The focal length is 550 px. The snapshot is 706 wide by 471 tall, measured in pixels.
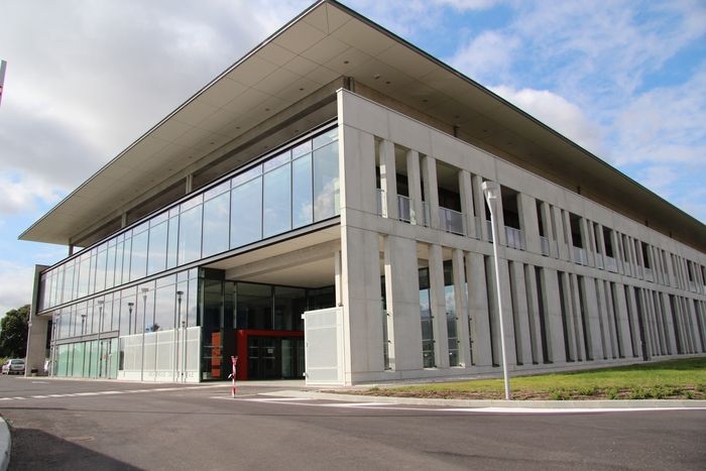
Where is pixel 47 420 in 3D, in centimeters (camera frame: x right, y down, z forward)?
(-655, 396, 1181)

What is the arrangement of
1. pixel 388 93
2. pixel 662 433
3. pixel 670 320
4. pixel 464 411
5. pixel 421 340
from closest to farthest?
1. pixel 662 433
2. pixel 464 411
3. pixel 421 340
4. pixel 388 93
5. pixel 670 320

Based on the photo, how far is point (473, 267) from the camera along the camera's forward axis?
26188 mm

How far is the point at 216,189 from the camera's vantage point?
3002 cm

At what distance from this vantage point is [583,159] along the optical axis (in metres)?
37.3

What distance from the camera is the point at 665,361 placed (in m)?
33.2

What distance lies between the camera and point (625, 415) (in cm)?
985

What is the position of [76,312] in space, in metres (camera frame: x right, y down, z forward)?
(-24.26, 6.72, 48.25)

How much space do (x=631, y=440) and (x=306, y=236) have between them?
56.8ft

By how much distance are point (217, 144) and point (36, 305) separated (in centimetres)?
3869

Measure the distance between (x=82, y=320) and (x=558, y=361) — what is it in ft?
124

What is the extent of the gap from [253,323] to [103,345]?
17469 mm

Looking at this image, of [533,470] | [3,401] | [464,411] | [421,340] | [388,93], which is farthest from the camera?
[388,93]

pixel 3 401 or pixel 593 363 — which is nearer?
pixel 3 401

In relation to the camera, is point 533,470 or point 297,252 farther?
point 297,252

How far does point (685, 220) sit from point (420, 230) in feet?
135

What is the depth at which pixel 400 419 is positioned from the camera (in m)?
10.2

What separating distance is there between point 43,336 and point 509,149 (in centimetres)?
5368

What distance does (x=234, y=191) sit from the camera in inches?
1116

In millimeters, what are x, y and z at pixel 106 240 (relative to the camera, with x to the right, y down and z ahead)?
(-19523, 399, 43594)

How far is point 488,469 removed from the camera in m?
5.82

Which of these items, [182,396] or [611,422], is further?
[182,396]

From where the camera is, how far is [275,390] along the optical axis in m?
20.7
